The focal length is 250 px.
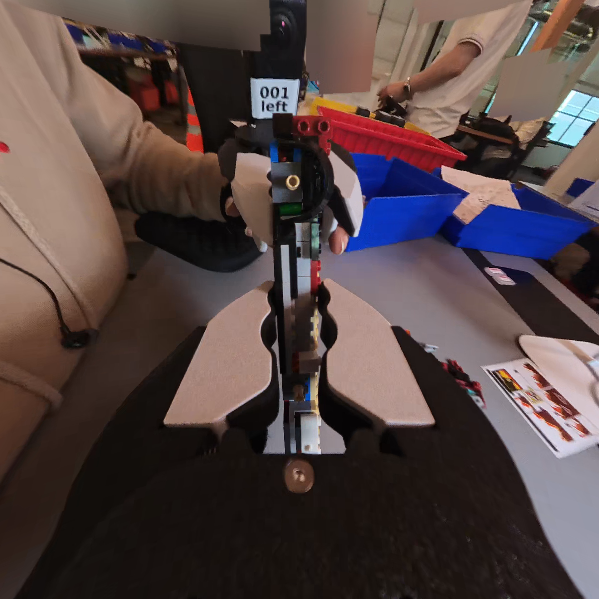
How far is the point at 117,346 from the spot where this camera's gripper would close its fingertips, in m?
0.194

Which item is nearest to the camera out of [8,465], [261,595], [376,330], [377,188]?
[261,595]

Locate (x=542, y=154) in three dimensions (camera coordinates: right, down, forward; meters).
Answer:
(4.408, -2.636, 4.561)

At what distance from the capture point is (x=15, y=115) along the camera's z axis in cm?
16.6

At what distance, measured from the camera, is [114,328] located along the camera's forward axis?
0.797 ft

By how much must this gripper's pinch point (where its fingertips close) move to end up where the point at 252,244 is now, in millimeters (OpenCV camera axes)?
(-68, -71, 219)

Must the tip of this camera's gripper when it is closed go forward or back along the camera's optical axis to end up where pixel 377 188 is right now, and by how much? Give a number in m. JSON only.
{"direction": "forward", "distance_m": 0.496}

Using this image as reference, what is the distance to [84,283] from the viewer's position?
203 millimetres

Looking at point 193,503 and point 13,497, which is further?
point 13,497

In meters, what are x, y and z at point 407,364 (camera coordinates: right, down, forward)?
(0.034, 0.020, 0.079)

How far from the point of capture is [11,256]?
15.4cm

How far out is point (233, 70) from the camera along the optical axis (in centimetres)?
98.7

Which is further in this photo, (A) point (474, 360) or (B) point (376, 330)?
(A) point (474, 360)

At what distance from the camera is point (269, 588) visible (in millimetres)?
37

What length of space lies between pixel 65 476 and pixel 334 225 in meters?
0.248

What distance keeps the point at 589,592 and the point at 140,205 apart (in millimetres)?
571

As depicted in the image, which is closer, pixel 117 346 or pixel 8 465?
pixel 8 465

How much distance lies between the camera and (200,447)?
58mm

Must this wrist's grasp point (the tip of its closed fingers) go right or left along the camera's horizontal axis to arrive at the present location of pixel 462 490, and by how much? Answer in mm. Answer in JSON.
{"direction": "right", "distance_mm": 33}

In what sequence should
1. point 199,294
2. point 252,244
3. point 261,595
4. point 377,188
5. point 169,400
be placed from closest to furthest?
point 261,595
point 169,400
point 199,294
point 252,244
point 377,188

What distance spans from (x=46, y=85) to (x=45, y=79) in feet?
0.124

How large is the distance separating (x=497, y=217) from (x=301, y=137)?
559 millimetres

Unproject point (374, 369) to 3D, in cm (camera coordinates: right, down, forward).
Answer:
(2.3, 2.2, 7.7)

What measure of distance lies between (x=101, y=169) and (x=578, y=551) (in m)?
0.585

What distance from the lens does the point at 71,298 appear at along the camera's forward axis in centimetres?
18.8

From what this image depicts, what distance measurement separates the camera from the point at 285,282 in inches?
4.38

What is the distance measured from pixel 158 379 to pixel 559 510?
0.322 metres
